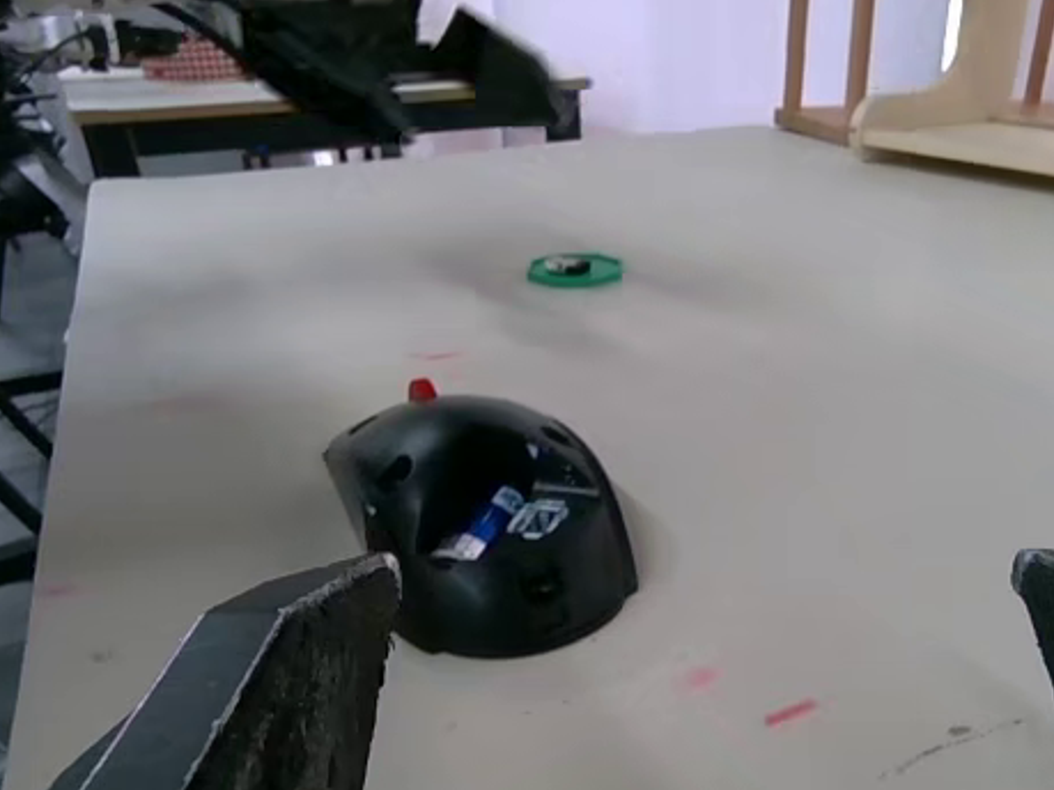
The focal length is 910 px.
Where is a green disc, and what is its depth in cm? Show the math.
Position in the image: (572, 267)
Opposite edges: (529, 270), (623, 270)
Span in the image = 623 - 529 = 94 px
Real span: about 4.7 cm
Distance = focal length * real span / span in the image = 910 * 4.7 / 94 = 45.5 cm
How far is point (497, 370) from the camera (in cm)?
34.3
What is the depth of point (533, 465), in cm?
21.3
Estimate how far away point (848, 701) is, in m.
0.183
